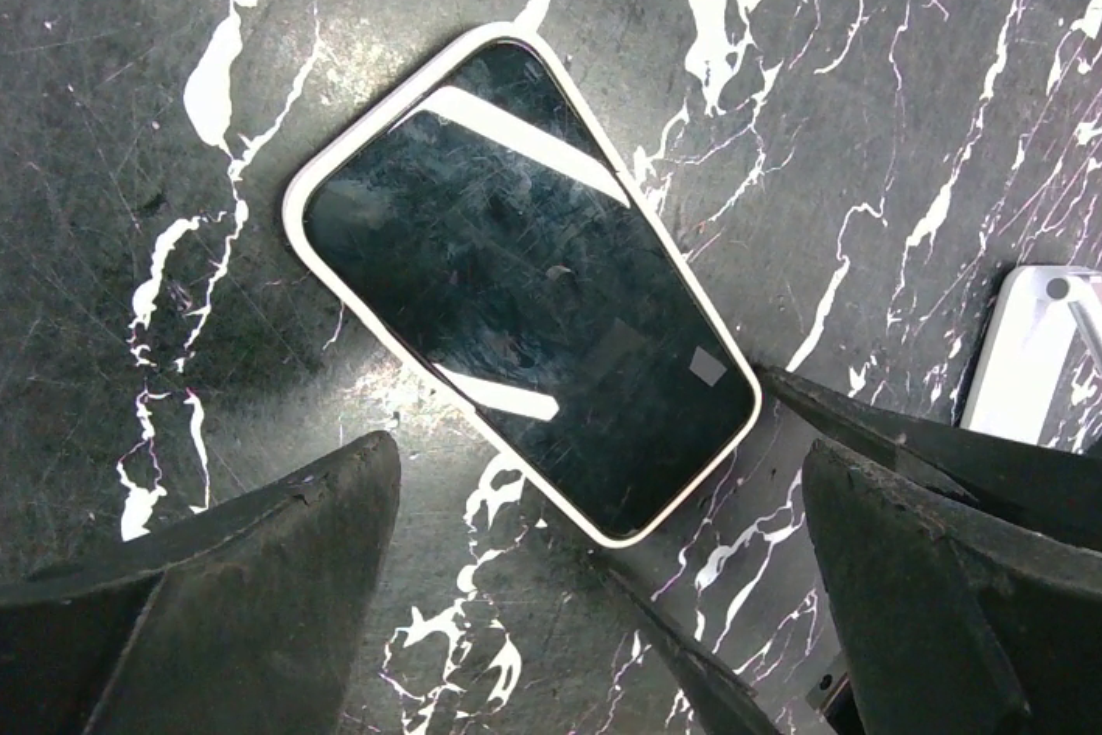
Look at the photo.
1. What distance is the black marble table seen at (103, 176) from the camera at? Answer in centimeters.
13.4 centimeters
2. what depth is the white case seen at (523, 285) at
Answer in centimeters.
18.1 centimeters
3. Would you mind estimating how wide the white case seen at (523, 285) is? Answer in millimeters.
78 millimeters
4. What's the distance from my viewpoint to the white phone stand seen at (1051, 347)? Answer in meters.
0.324 meters
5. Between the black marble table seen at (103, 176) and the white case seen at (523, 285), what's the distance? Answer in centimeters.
9.3 centimeters
